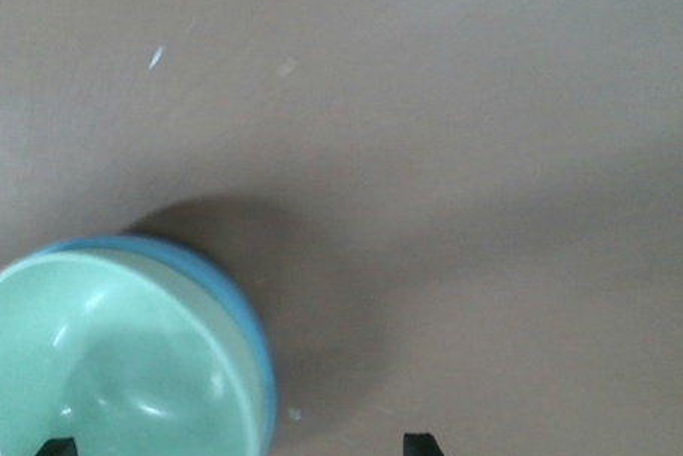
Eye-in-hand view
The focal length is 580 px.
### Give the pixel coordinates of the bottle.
can't see any bottle

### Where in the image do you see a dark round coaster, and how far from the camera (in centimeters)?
dark round coaster not visible

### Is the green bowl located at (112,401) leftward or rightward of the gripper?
left

